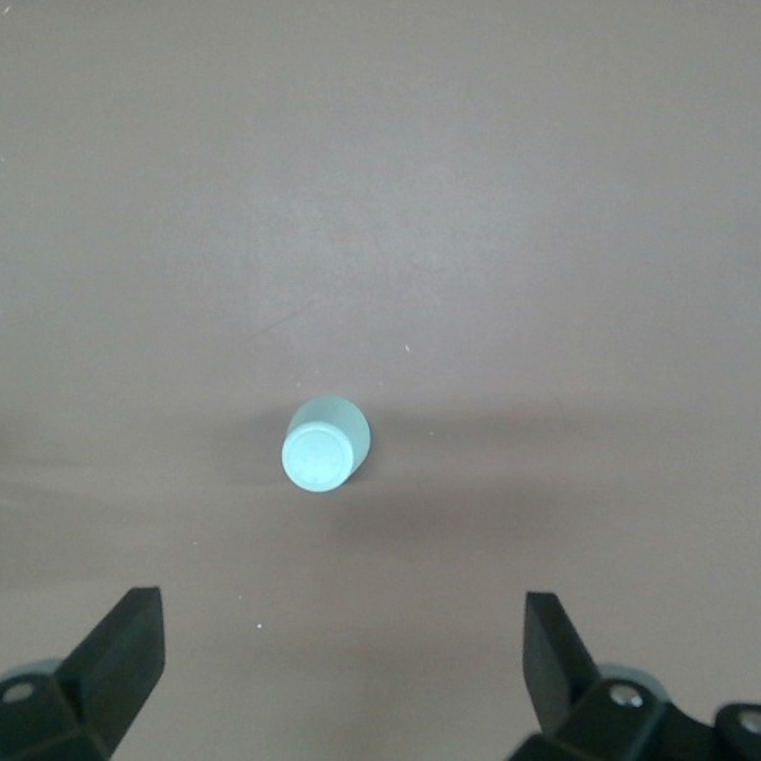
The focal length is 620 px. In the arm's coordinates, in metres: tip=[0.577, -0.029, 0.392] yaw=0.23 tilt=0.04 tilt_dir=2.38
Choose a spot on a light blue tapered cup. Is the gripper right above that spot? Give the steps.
Light blue tapered cup: at (325, 451)
Spot straight below the gripper: (385, 414)
Offset right in the picture ≈ -0.044 m
Offset up in the picture ≈ -0.017 m
Picture right, in the arm's axes = (cos(yaw), sin(yaw)) = (cos(0.23), sin(0.23)) = (0.974, 0.228)
Picture up, in the arm's axes = (-sin(yaw), cos(yaw)) = (-0.228, 0.974)
Move = offset right · picture right + offset up · picture up = -0.044 · (0.974, 0.228) + (-0.017) · (-0.228, 0.974) = (-0.039, -0.027) m
Target = tip + move = (0.577, -0.029) + (-0.039, -0.027) = (0.538, -0.056) m
Length of the move = √((-0.039)² + (-0.027)²) = 0.047 m
Lined up (within 0.02 m)? 0.047 ≥ 0.02, so no
